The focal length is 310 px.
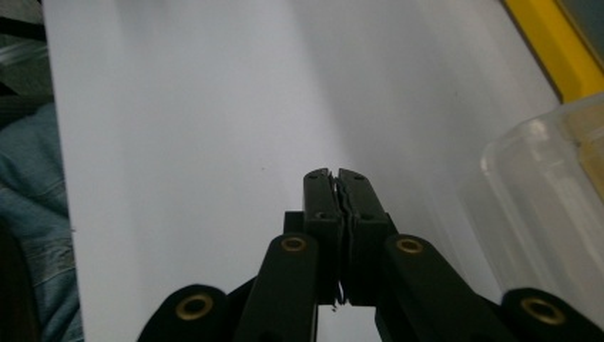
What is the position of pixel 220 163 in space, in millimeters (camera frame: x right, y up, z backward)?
(-52, 5, -200)

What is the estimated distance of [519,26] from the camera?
19.5 cm

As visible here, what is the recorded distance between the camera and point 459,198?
0.174 meters

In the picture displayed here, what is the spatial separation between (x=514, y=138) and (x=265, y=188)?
149mm

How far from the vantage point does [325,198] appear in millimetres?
87

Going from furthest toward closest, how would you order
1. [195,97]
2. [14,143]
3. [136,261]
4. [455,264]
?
[14,143] → [195,97] → [136,261] → [455,264]

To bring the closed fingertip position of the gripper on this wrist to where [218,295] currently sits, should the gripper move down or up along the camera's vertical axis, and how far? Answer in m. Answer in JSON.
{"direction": "down", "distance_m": 0.017}

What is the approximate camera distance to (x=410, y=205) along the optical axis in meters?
0.176

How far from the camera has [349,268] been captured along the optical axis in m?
0.076

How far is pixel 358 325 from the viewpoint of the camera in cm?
16.4

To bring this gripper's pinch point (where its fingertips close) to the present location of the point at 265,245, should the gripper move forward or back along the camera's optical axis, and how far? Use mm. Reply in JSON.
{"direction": "forward", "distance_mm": 70}

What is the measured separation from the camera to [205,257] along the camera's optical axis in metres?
0.185

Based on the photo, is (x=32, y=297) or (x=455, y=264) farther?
(x=32, y=297)

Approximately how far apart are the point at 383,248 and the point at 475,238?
0.409ft

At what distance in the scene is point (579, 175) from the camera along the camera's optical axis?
0.165 metres

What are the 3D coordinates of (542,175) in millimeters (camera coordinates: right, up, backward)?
(133, -3, -169)

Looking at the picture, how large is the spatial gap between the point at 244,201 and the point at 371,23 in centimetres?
14.7

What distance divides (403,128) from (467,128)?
3.7 centimetres

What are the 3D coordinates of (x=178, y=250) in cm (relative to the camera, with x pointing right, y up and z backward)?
(-7.5, -4.8, -18.9)

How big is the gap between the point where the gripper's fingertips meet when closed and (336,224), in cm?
3.7

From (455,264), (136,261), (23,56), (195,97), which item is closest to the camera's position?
(455,264)

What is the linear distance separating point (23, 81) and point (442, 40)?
4.354 feet

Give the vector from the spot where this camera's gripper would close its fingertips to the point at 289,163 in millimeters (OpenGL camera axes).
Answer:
(-16, 11, -81)

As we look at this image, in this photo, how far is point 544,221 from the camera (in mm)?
164

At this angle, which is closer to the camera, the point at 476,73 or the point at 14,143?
the point at 476,73

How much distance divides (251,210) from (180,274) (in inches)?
2.24
